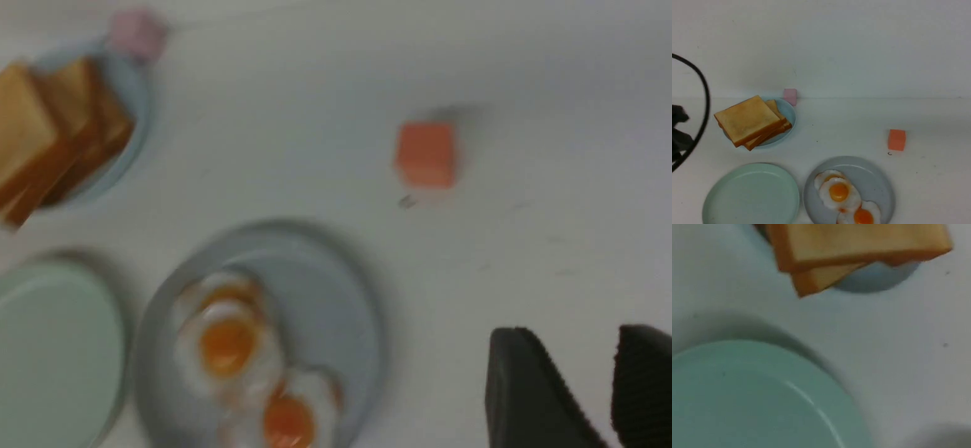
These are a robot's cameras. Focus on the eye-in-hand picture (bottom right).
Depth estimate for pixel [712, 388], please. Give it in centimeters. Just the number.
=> 31.6
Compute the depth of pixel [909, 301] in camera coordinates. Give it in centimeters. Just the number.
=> 45.0
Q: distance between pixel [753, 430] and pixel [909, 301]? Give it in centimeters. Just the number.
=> 17.7
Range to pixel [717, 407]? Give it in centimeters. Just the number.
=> 31.5
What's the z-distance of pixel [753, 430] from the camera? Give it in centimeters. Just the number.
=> 32.8
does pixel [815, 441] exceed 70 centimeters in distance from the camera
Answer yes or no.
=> no
